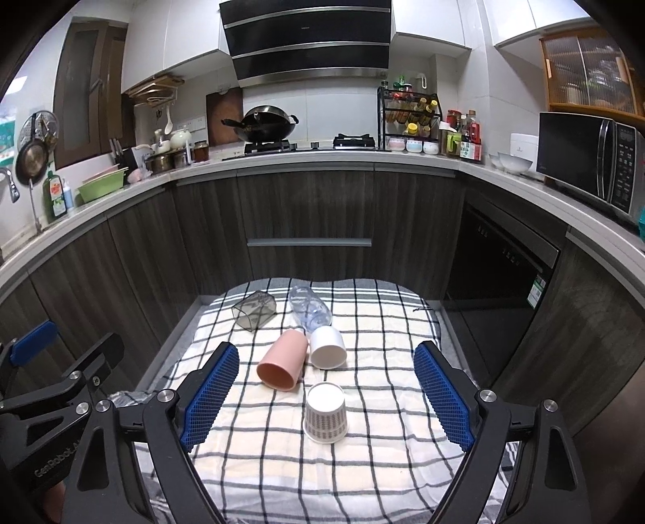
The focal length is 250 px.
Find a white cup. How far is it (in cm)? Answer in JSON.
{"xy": [329, 347], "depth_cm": 43.9}
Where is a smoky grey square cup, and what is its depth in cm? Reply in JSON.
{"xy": [254, 309], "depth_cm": 57.2}
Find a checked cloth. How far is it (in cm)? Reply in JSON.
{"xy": [383, 463], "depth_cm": 29.3}
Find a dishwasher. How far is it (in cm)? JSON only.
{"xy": [503, 265], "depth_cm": 65.9}
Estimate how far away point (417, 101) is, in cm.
104.4
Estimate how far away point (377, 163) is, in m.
0.933
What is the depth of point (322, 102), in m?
1.259
